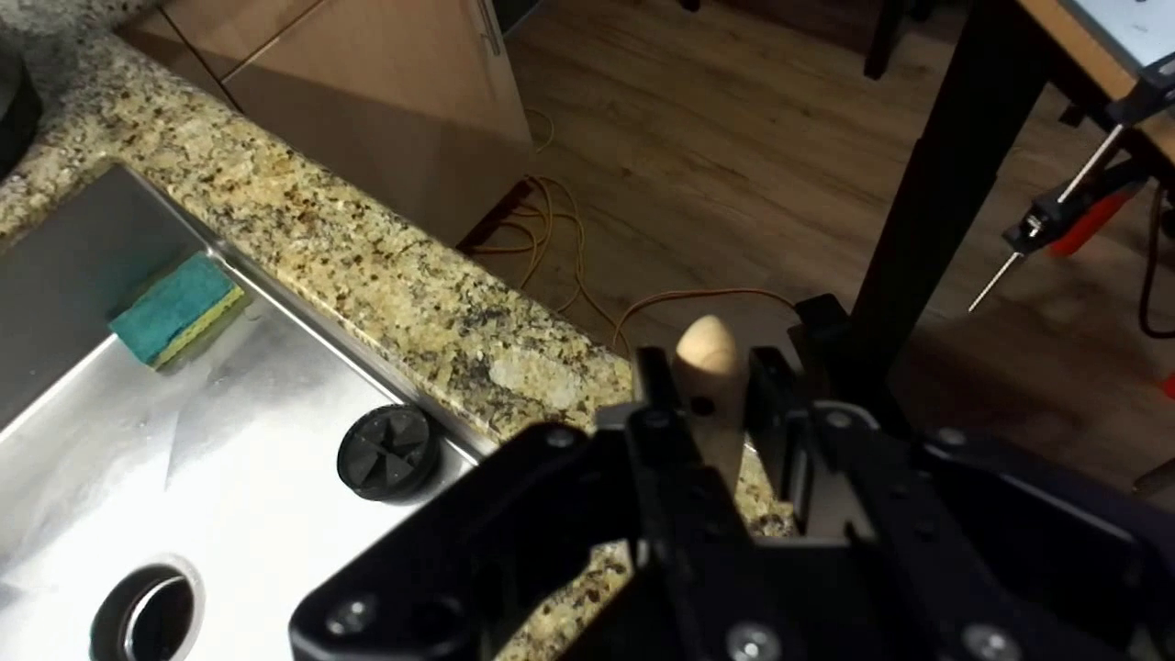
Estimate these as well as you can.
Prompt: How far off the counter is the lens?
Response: 388 mm

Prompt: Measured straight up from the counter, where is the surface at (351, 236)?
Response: 0 mm

